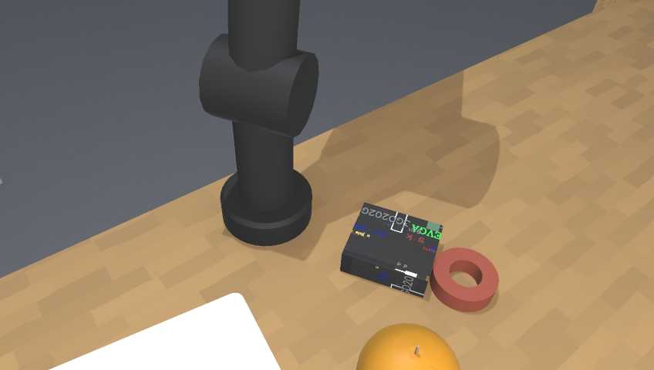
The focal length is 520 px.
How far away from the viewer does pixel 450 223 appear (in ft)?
1.871

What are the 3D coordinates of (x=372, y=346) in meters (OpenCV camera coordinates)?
(0.034, 0.123, 0.394)

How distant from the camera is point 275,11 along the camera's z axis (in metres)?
0.388

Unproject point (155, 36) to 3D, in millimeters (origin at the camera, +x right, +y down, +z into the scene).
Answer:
(-713, -617, 2148)

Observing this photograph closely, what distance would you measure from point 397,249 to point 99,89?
5.493 feet

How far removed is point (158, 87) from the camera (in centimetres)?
189.1

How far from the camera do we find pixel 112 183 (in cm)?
153.4

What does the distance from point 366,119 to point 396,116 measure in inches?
1.63

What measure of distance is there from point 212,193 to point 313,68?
21.3cm

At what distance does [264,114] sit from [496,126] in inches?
15.64

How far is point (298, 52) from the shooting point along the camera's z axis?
42.5cm

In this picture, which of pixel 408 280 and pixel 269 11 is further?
pixel 408 280

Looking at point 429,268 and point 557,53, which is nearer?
point 429,268

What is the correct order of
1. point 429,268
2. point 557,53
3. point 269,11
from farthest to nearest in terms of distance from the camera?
point 557,53 → point 429,268 → point 269,11

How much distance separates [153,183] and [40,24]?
1.154m

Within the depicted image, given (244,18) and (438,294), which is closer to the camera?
(244,18)

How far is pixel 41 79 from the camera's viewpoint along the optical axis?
74.42 inches

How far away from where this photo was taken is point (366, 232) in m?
0.517

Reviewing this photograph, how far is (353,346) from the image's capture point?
18.13 inches

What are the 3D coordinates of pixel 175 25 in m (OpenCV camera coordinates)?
(-0.652, -0.689, 2.225)

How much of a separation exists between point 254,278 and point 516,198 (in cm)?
31.8

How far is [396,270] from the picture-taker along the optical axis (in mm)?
486

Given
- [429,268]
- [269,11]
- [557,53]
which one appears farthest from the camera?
[557,53]
